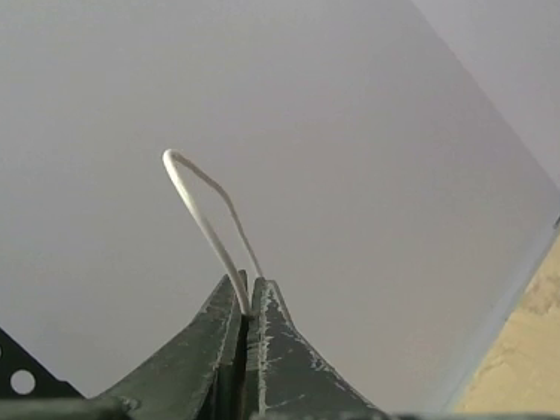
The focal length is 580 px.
Is it the case that point (526, 209) is closer to the camera than point (209, 262)? Yes or no? no
Give me the difference in range between point (438, 347) and point (154, 303), the first being farther. approx. 20.6 cm
Give me the depth of point (435, 261). approx. 92.2 cm
Camera distance of point (475, 252)? approx. 95.9 cm
41 cm: is point (306, 23) farther than that from the camera? Yes or no? yes
